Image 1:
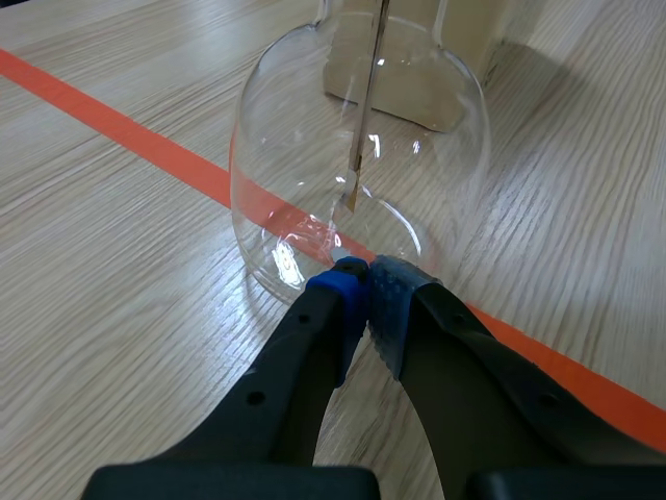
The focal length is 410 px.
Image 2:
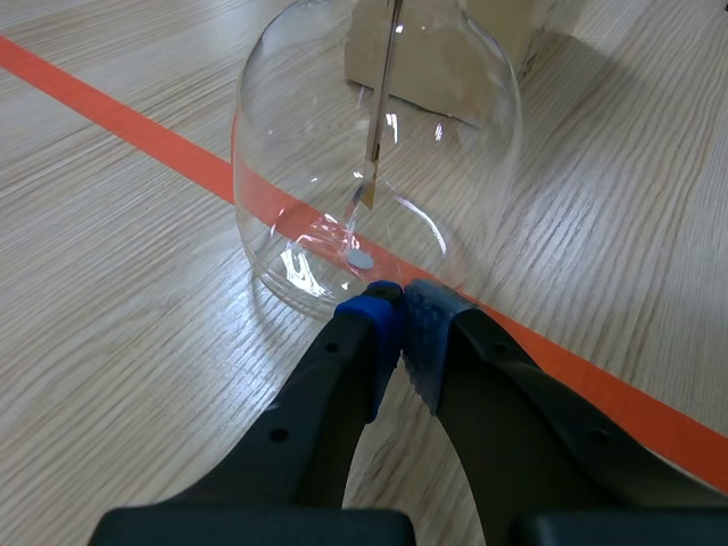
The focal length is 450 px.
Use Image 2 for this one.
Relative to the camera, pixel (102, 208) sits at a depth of 19cm.
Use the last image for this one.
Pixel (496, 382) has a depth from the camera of 8cm.
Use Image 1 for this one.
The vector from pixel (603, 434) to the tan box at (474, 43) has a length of 21cm.
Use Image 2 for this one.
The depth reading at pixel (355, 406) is 9cm.
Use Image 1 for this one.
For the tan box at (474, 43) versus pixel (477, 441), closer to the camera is pixel (477, 441).
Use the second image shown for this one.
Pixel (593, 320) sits 18cm from the camera.
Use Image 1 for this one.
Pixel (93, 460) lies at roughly 13cm from the camera.
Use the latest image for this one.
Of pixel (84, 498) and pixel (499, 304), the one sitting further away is pixel (499, 304).
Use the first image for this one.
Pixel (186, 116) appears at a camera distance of 25cm.
